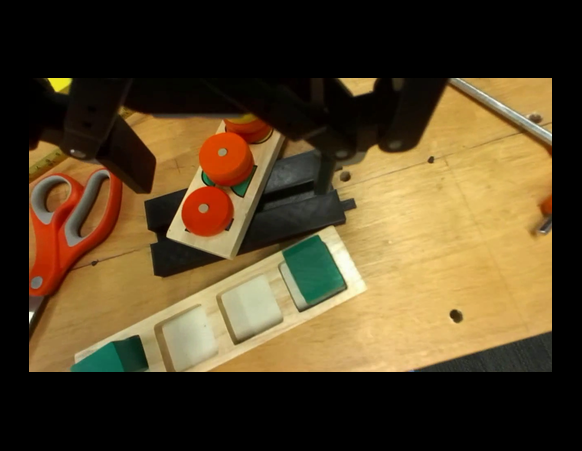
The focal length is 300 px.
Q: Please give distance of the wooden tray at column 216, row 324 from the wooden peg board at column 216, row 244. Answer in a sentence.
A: It comes to 0.059 metres.
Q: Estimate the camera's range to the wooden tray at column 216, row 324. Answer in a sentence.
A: That's 0.219 metres.
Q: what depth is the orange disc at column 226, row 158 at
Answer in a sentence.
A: I'd say 0.212 metres.
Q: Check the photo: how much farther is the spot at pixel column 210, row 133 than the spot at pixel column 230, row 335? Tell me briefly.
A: 0.058 metres more distance.
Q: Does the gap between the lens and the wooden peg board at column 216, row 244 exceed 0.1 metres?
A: yes
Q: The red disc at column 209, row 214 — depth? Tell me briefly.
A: Depth: 0.209 metres.
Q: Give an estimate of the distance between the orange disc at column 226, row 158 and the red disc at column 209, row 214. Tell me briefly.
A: Roughly 0.041 metres.
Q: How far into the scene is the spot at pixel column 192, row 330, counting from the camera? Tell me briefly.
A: Depth: 0.228 metres.
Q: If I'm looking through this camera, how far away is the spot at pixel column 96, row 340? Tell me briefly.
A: Close to 0.237 metres.
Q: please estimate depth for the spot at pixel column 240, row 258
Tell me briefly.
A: About 0.241 metres.
